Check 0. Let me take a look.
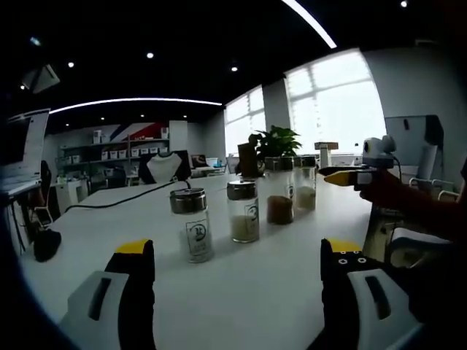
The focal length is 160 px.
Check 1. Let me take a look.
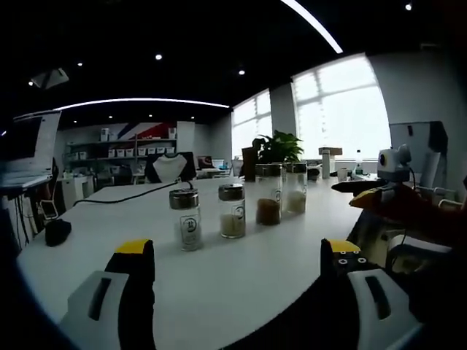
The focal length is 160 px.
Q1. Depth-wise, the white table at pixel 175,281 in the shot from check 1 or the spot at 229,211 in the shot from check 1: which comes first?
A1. The white table at pixel 175,281 in the shot from check 1.

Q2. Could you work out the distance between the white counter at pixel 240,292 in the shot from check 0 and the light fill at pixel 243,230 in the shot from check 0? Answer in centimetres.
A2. Approximately 10.1 cm.

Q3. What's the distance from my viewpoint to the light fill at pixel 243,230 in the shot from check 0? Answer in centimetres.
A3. Approximately 20.8 cm.

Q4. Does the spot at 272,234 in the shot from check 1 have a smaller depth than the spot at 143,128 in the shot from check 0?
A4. Yes.

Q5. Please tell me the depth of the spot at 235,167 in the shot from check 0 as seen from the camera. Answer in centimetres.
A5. Approximately 180.3 cm.

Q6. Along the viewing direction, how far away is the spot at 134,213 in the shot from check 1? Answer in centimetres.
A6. Approximately 34.2 cm.

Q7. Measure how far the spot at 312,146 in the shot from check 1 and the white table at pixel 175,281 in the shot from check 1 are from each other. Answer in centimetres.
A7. Approximately 275.8 cm.

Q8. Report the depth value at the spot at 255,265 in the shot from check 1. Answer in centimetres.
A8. Approximately 16.6 cm.

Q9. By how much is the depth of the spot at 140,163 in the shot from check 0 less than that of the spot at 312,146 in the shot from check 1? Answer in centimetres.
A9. 133.6 cm.

